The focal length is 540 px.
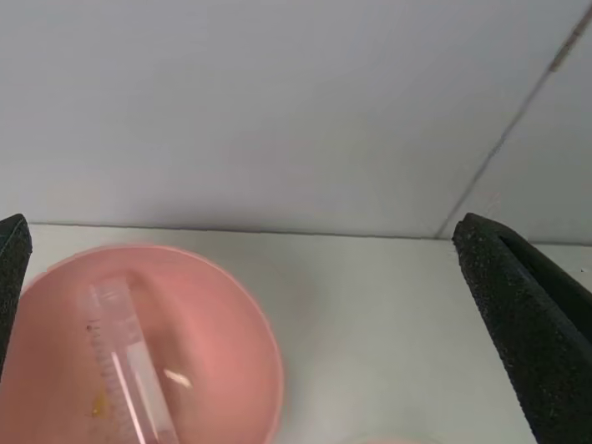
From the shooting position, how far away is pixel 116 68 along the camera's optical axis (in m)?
0.275

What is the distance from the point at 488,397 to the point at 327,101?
0.213m

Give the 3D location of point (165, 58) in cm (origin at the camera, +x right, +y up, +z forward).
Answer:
(-6.8, 8.4, 27.5)

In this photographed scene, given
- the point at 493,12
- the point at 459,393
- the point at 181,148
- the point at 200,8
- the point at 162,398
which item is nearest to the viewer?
the point at 200,8

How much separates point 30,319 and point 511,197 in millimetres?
323

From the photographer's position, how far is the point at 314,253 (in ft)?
1.326

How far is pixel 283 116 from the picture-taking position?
317 millimetres

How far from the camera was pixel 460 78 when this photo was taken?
310mm

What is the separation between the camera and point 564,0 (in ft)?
0.922

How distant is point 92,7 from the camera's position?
24.7 centimetres

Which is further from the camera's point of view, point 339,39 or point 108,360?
point 108,360

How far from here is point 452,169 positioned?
1.220ft

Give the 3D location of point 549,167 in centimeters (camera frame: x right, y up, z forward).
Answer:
(15.9, 3.4, 37.9)

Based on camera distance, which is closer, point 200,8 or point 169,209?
point 200,8

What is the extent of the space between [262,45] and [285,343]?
0.615ft

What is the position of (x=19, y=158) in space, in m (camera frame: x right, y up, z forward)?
(-0.174, 0.041, 0.317)

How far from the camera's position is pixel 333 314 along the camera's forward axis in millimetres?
377

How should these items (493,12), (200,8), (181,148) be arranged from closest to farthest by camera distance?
(200,8)
(493,12)
(181,148)

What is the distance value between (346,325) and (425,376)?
5.9 cm

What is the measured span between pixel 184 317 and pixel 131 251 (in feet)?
0.182

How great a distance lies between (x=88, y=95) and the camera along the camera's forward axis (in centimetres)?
28.6

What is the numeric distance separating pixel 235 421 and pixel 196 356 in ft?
0.169

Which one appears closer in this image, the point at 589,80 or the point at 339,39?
the point at 339,39
